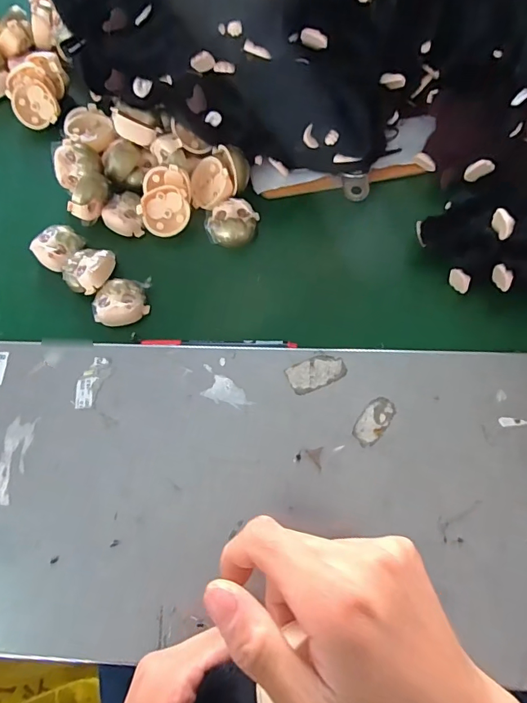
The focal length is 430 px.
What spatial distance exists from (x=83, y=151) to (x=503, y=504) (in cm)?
50.7

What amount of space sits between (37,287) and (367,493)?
371 millimetres

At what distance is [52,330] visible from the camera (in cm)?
42.8

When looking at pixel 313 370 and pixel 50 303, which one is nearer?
pixel 313 370

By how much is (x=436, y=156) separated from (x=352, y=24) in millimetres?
144

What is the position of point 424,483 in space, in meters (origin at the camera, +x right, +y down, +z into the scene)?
(0.125, 0.102, 0.334)

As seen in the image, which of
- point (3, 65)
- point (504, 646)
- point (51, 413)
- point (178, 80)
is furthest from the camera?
point (3, 65)

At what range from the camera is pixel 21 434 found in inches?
14.26

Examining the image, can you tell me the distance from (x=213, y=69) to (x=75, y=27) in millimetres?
119

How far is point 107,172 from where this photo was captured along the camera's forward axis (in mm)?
456

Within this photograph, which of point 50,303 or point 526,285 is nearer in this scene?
point 526,285

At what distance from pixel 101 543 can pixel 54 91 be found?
0.490 meters

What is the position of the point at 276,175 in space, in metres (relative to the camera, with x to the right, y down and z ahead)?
(0.013, -0.187, 0.465)

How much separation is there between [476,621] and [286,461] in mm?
171

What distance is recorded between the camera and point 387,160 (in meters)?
0.461

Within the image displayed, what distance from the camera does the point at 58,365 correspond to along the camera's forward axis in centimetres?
38.3

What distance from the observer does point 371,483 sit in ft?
1.104

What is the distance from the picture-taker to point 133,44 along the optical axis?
0.369 m

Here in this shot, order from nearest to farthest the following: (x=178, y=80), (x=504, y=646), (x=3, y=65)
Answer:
(x=504, y=646) → (x=178, y=80) → (x=3, y=65)

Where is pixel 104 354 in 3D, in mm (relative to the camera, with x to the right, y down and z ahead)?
(-140, 3, 383)

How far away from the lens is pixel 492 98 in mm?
416

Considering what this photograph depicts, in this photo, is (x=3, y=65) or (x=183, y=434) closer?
(x=183, y=434)

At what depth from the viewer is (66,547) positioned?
331 millimetres
